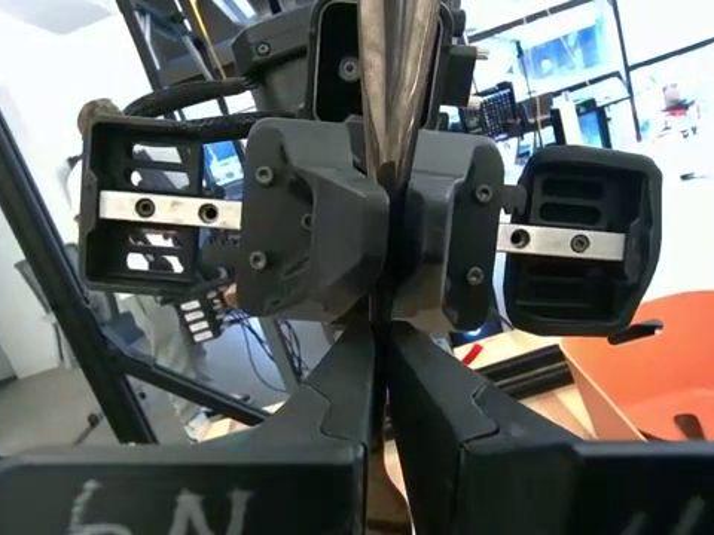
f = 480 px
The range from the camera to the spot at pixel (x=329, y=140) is 13.2 centimeters.
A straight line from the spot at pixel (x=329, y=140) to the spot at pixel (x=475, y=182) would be 4.2 centimeters long.
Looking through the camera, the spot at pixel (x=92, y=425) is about 305.7 centimeters away.
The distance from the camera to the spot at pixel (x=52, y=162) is 365.8 centimeters.
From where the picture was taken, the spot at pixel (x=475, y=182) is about 13.4 centimeters away.
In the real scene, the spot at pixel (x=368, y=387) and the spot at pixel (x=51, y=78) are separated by 448.5 centimeters, point to point.
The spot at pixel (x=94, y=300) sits 59.7 centimeters from the camera.
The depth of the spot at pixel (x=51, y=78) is 359.5 centimeters.
